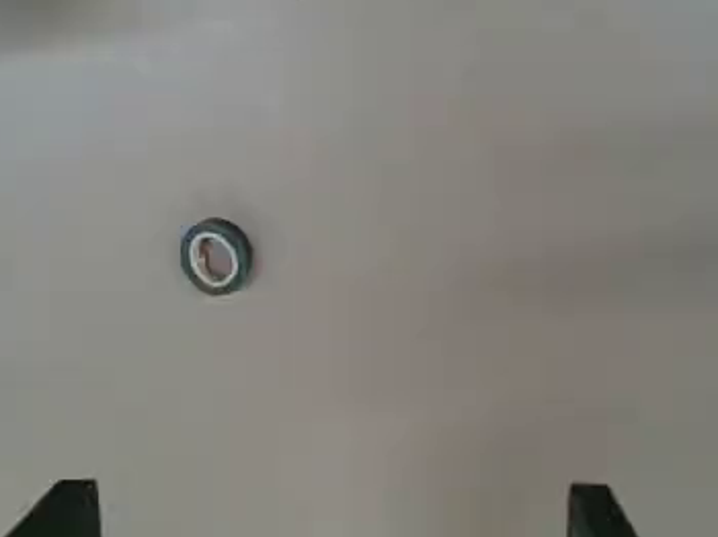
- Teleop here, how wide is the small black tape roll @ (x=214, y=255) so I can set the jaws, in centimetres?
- 5.4 centimetres
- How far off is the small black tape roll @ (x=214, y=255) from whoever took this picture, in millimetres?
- 593 millimetres
